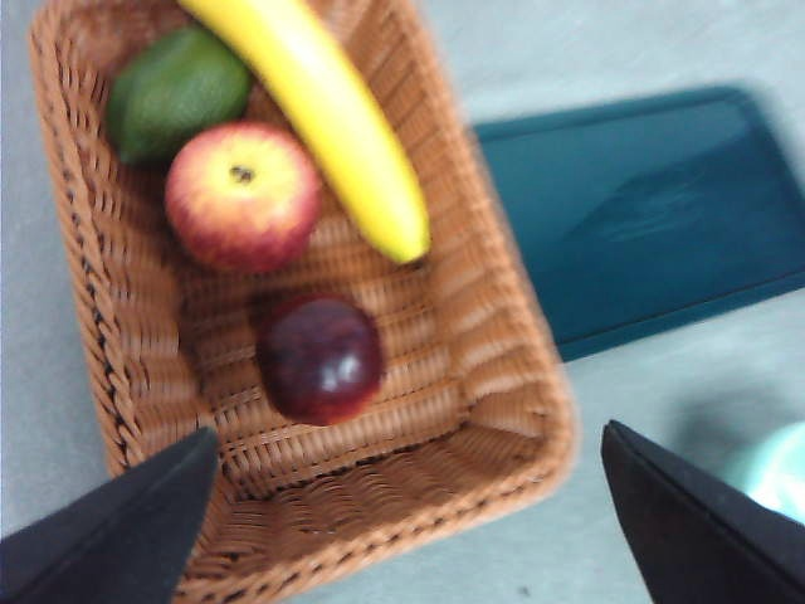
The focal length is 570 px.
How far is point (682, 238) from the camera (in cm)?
38.5
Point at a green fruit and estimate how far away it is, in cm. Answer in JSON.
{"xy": [177, 88], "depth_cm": 27.2}
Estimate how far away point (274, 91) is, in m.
0.286
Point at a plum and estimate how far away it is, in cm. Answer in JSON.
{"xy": [321, 359], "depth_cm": 24.4}
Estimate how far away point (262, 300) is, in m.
0.305
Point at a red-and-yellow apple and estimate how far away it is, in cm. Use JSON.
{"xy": [242, 194], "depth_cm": 24.7}
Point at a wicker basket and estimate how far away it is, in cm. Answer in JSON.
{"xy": [503, 417], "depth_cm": 28.9}
